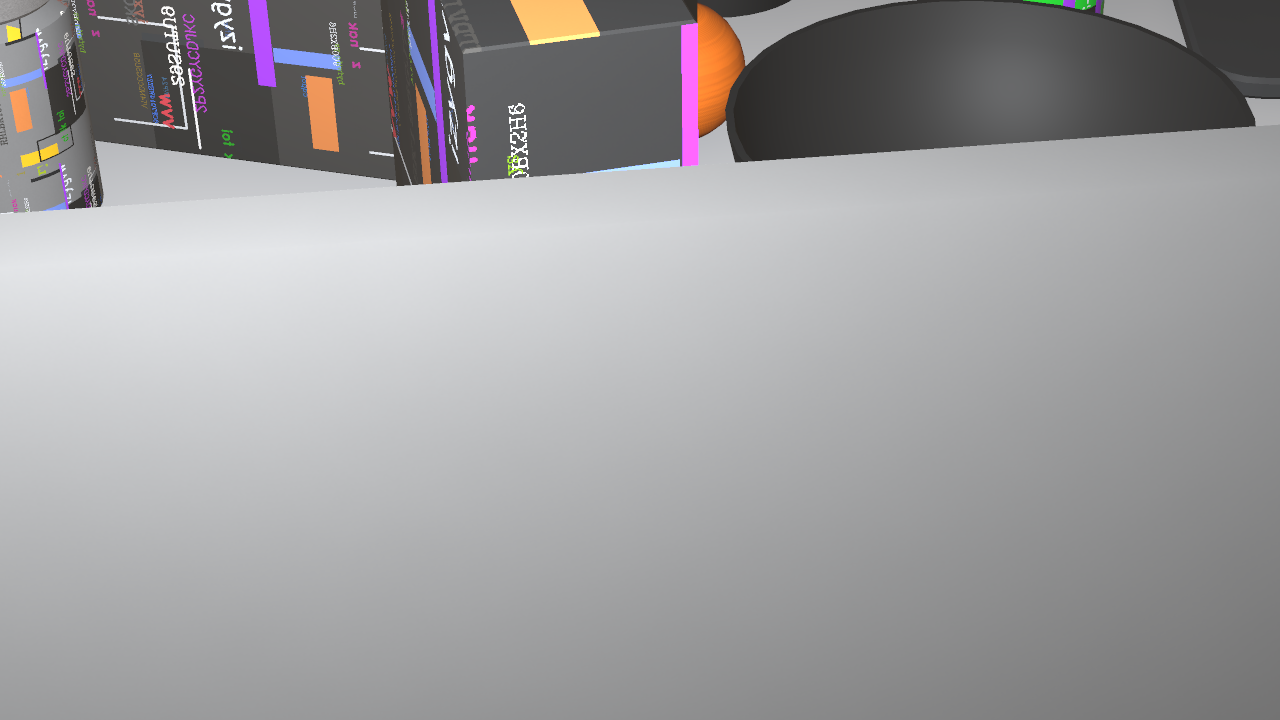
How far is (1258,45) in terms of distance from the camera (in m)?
1.03

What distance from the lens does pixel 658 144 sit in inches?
24.75

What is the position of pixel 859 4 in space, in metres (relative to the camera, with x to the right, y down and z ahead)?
(0.100, -0.162, 1.090)

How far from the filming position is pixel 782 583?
51.7 cm

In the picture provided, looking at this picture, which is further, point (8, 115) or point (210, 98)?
point (210, 98)

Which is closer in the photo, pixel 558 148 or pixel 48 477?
pixel 48 477

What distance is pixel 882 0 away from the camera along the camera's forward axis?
3.586 feet

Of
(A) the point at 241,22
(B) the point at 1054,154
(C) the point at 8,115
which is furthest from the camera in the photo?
(A) the point at 241,22

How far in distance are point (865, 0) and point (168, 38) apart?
32.4cm

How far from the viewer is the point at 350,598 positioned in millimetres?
506

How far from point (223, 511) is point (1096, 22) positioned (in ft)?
1.74

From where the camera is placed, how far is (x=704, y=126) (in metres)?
0.97

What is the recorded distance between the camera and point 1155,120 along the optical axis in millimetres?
909

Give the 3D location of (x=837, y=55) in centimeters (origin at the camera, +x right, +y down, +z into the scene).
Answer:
(7.7, -11.8, 92.7)

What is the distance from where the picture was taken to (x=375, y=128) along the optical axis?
954 mm

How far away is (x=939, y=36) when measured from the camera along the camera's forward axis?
0.94 meters

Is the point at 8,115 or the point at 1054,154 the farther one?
the point at 8,115

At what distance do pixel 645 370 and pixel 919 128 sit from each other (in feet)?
1.58

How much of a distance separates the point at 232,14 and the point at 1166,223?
1.801 ft

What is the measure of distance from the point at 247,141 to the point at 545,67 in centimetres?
39.2

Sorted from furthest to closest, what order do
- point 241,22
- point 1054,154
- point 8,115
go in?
point 241,22 > point 8,115 > point 1054,154

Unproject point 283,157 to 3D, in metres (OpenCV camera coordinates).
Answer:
(-0.145, -0.083, 0.975)

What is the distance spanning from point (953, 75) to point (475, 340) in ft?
1.66
